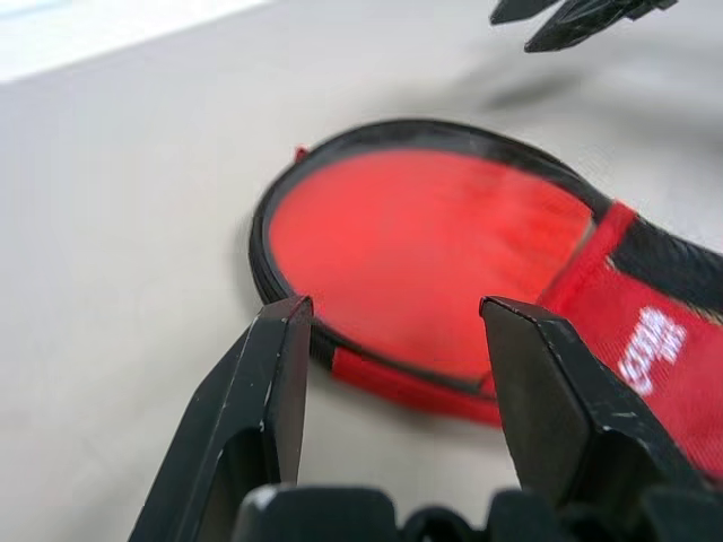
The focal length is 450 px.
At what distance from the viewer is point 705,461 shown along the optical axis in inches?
5.55

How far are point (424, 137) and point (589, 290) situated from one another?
0.131m

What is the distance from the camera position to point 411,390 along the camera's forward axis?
0.145m

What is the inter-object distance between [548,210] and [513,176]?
3.1 centimetres

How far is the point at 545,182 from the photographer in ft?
0.791

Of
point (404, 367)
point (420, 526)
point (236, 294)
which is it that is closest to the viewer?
point (420, 526)

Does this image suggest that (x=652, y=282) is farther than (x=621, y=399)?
Yes

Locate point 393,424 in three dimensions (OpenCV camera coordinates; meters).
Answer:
(0.011, 0.050, 0.147)

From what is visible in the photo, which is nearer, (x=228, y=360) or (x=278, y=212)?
(x=228, y=360)

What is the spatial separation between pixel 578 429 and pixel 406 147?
8.71 inches

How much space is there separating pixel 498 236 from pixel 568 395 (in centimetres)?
15.9

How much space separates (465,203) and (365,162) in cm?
6.1

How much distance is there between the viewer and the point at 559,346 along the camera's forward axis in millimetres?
73

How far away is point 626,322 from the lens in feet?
0.583

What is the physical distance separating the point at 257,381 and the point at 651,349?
0.165 metres

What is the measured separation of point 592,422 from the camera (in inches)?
2.42

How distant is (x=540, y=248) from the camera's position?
0.210m

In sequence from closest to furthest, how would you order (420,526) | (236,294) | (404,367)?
(420,526) < (404,367) < (236,294)

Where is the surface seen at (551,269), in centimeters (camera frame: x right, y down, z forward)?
(8.5, -0.2, 20.0)

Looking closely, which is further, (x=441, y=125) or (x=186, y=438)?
(x=441, y=125)

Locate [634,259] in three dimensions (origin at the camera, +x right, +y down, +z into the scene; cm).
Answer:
(12.4, -0.6, 20.2)

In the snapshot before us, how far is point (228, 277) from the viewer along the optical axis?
20.9cm

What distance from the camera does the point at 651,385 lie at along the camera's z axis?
6.34 inches
